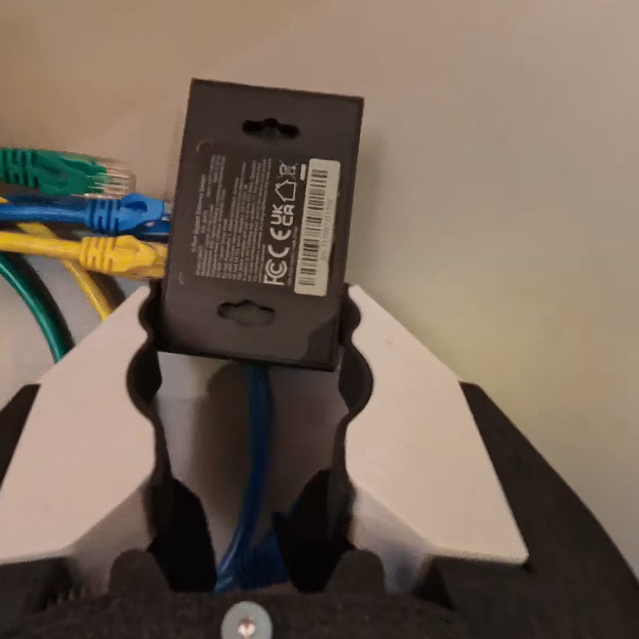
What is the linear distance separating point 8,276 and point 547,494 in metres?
0.16

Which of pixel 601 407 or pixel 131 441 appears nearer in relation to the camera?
pixel 131 441

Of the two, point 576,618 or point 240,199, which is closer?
point 576,618

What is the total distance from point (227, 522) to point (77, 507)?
10.2cm

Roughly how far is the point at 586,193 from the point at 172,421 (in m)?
0.17

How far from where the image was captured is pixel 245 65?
0.15 metres

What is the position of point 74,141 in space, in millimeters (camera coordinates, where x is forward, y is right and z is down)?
(147, -90, -64)

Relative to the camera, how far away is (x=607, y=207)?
0.17 metres

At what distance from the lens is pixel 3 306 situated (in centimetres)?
14.4

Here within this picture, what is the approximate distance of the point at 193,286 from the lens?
0.12 metres

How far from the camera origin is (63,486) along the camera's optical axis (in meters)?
0.06

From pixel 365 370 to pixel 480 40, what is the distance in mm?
133

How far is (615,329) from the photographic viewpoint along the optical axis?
168mm

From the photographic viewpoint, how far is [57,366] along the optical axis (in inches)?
3.44

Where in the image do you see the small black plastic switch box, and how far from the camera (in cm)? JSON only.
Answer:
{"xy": [263, 217], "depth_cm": 12.6}

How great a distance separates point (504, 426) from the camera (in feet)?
0.28

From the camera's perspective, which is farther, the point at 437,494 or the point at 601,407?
the point at 601,407

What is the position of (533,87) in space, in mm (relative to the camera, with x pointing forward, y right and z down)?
(166, 70, -79)
